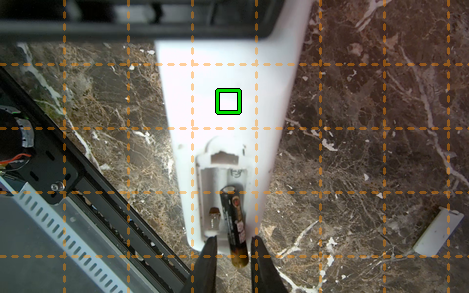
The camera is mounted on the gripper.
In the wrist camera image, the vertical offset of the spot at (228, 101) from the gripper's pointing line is 7.6 centimeters up.
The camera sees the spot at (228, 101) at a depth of 5.9 centimeters.
